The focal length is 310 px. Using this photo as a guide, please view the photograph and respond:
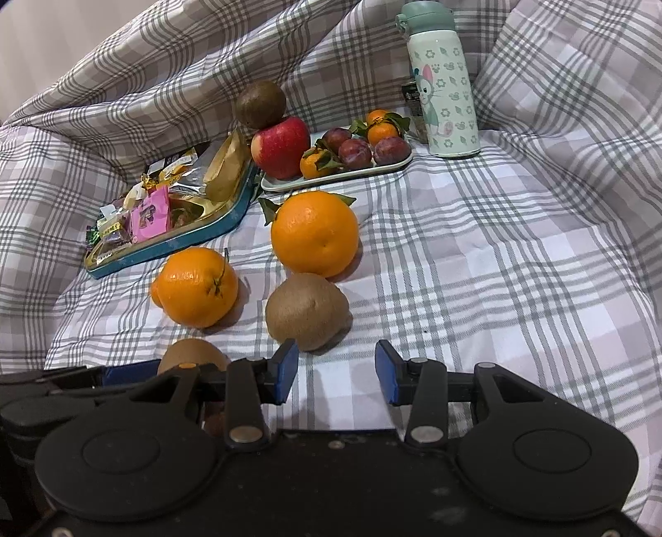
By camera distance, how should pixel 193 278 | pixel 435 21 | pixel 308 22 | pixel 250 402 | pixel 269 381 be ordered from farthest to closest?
pixel 308 22 > pixel 435 21 > pixel 193 278 > pixel 269 381 > pixel 250 402

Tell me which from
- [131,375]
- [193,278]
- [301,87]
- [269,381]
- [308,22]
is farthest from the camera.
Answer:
[301,87]

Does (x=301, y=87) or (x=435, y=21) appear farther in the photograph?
(x=301, y=87)

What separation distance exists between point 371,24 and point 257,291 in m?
0.336

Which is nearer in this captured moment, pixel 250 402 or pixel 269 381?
pixel 250 402

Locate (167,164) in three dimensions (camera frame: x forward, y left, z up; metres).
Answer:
(0.447, 0.292, 0.182)

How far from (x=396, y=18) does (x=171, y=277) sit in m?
0.355

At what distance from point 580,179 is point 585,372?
17.5 centimetres

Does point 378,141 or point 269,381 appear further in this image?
point 378,141

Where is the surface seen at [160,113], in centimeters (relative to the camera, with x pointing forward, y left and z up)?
(35.8, 26.3, 23.3)

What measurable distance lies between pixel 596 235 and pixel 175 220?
45.0 centimetres

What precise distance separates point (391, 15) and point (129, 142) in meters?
0.460

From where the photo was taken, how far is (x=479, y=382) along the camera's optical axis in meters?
0.078

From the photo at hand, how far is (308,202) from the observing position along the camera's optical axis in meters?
0.223

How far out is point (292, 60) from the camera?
350 mm

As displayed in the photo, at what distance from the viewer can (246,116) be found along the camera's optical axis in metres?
0.315

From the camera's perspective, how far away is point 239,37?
0.322 metres

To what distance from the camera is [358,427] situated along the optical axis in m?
0.172

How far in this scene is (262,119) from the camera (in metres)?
0.320

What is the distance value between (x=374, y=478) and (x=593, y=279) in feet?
0.766

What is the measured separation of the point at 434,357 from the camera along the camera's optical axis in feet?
0.616

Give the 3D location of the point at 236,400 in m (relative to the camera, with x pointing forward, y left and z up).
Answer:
(0.070, 0.026, -0.033)

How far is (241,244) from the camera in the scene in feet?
1.032
